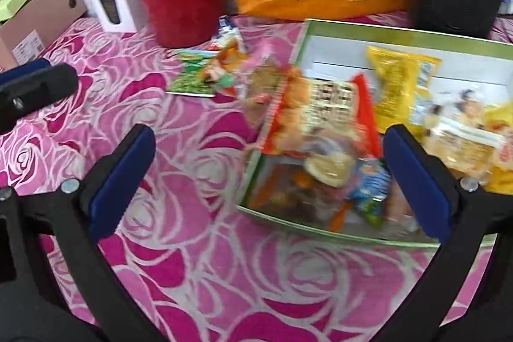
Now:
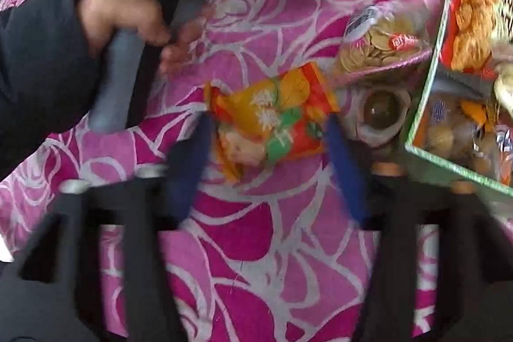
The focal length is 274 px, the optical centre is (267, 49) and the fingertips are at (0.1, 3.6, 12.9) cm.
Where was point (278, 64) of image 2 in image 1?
[178, 157]
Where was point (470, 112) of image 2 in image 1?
[296, 180]
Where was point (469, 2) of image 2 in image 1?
[287, 106]
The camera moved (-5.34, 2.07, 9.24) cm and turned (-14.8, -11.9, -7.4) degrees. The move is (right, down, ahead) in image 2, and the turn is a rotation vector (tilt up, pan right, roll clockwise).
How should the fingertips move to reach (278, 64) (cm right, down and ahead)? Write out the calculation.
Same point in image 1: (178, 157)
Lens distortion: too large to triangulate
Depth by eye ≈ 20.7 cm
Right of the camera = (x − centre x) × depth ÷ focal length = (278 − 267) × 20.7 ÷ 274 = 0.8 cm
Down from the camera = (y − centre y) × depth ÷ focal length = (64 − 49) × 20.7 ÷ 274 = 1.1 cm
From the fingertips = (right, down, depth) − fingertips = (0.8, 1.1, 20.7) − (0.1, 3.6, 12.9) = (0.7, -2.5, 7.8) cm
If I closed now, would that point be between the fingertips? no
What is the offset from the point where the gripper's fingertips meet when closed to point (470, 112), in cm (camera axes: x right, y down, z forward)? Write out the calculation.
Same point in image 1: (296, 180)
Lens distortion: too large to triangulate
Depth by eye ≈ 11.3 cm
Right of the camera ≈ 10.8 cm
Down from the camera ≈ 3.4 cm
From the fingertips = (right, down, depth) − fingertips = (10.8, 3.4, 11.3) − (0.1, 3.6, 12.9) = (10.7, -0.2, -1.6) cm
If I closed now, would that point be between the fingertips? no
